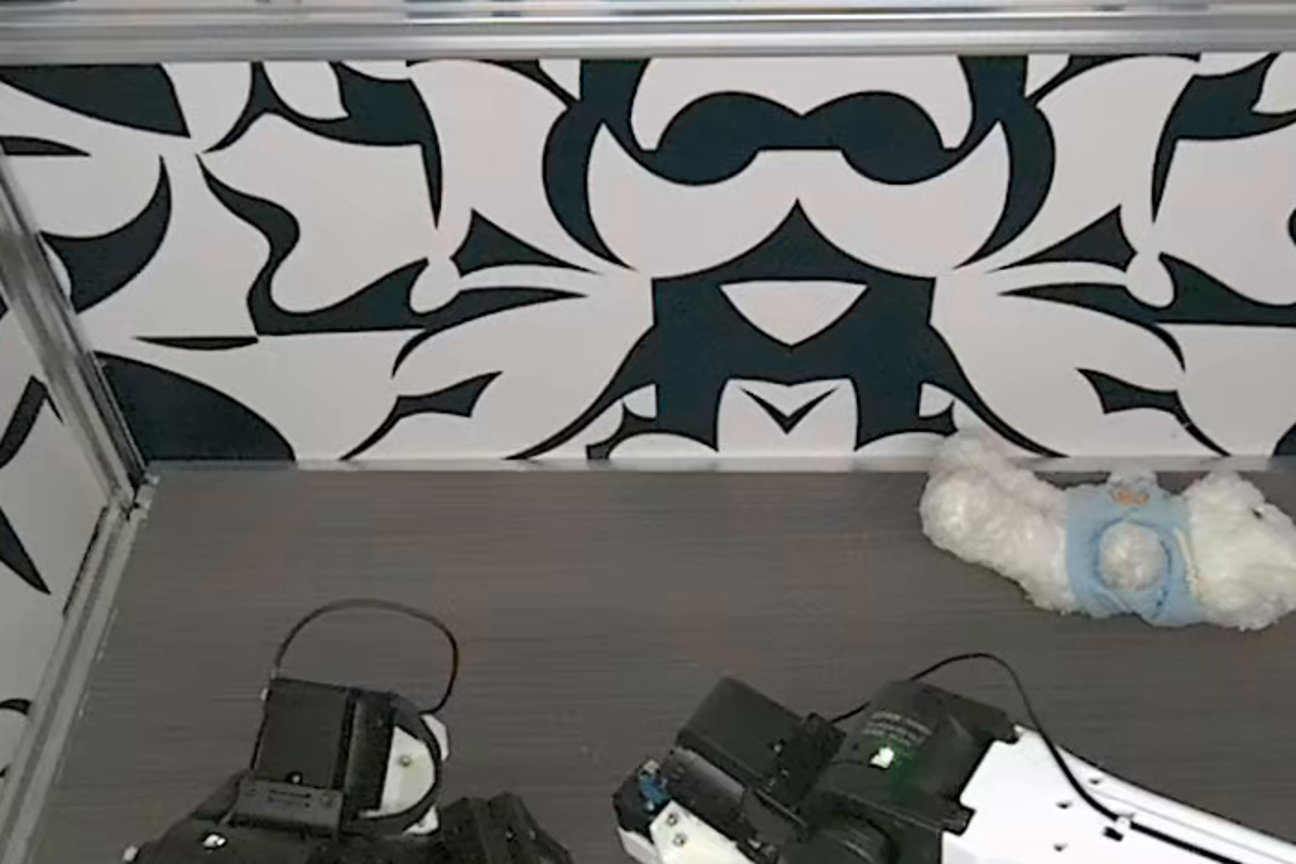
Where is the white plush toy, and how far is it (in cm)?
(1213, 551), 105.4 cm
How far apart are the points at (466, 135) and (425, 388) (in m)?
0.242
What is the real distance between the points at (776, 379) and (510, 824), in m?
0.568
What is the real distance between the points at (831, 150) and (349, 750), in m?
0.603
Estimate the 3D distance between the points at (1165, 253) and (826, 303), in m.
0.274
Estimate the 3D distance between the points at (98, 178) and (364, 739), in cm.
60.5
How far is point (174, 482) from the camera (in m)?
1.237
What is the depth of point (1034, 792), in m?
0.544
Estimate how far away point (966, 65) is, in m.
1.000
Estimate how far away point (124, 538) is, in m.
1.230
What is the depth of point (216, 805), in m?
0.658
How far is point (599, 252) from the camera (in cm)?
110.9
